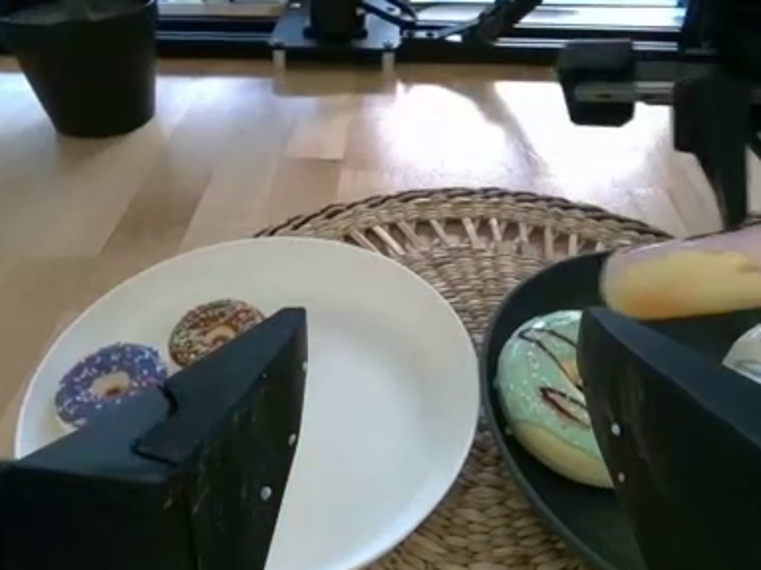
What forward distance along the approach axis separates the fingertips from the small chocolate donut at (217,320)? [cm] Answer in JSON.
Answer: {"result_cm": 16.8}
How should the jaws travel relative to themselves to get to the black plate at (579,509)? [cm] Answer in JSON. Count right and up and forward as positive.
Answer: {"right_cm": 5.8, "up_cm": -11.9, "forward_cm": 8.7}
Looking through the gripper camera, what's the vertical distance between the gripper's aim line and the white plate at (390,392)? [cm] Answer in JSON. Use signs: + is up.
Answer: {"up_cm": -10.8}
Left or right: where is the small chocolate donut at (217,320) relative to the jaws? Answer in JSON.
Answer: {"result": "left"}
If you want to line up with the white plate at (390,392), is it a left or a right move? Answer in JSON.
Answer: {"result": "left"}
